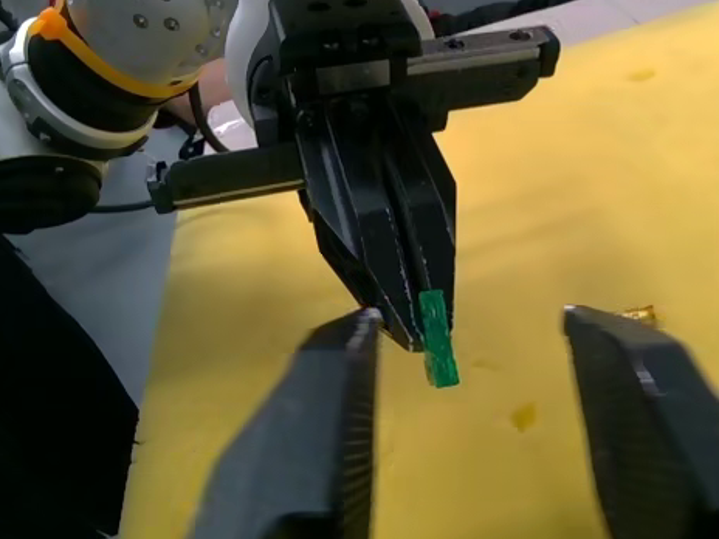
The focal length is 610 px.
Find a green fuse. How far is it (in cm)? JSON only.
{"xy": [437, 338], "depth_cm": 11.6}
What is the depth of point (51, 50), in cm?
24.8
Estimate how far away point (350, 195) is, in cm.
13.4
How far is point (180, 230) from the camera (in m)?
0.41
